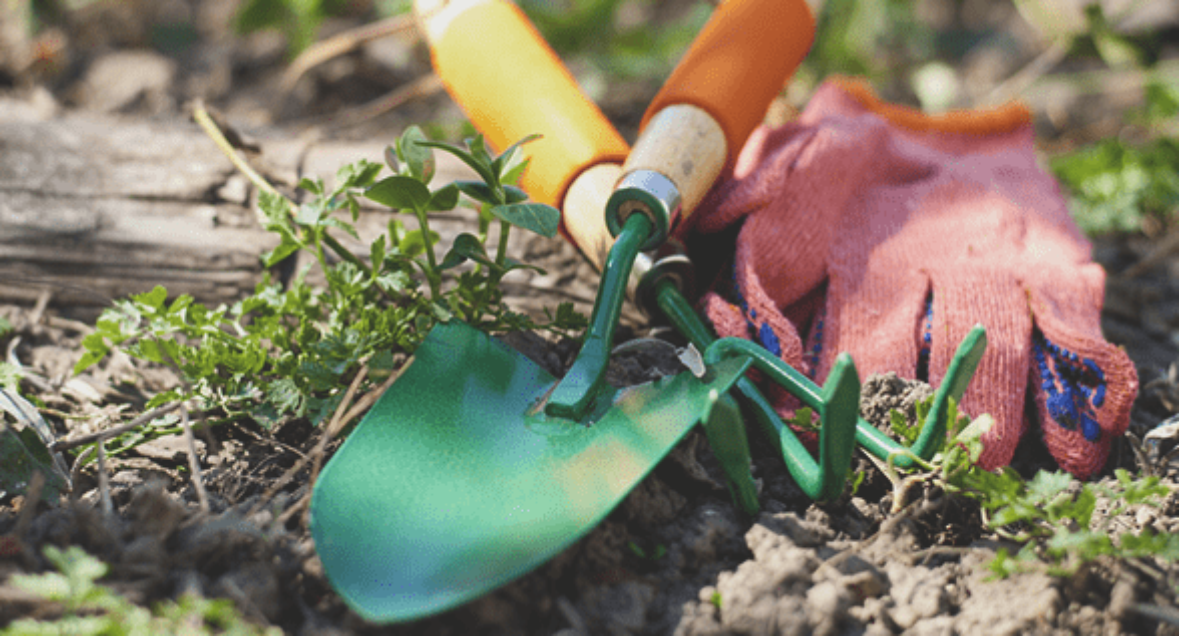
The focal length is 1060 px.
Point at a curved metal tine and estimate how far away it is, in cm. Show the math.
Location: (829, 408)
Opposite edges: (736, 338), (847, 476)
Apparent span = sqrt((847 - 736)**2 + (476 - 338)**2) = 177 px
True span ~ 5.0 cm
Depth = focal length * true span / apparent span = 1060 * 5.0 / 177 = 29.9 cm
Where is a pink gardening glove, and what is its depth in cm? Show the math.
Location: (925, 265)
Opposite edges: (740, 157), (1133, 394)
Apparent span = sqrt((1133 - 740)**2 + (394 - 157)**2) = 459 px
True span ~ 17.5 cm
Depth = focal length * true span / apparent span = 1060 * 17.5 / 459 = 40.4 cm
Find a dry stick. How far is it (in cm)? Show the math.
Location: (269, 187)
Opposite edges: (193, 115), (394, 301)
Apparent span = sqrt((394 - 193)**2 + (301 - 115)**2) = 274 px
True span ~ 12.1 cm
Depth = focal length * true span / apparent span = 1060 * 12.1 / 274 = 46.8 cm
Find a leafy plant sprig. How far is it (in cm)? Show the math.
Location: (355, 295)
Opposite edges: (75, 368), (548, 207)
Apparent span = sqrt((548 - 75)**2 + (368 - 207)**2) = 500 px
True span ~ 16.8 cm
Depth = focal length * true span / apparent span = 1060 * 16.8 / 500 = 35.6 cm
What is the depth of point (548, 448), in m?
0.31
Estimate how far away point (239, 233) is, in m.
0.44
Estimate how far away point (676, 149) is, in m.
0.37
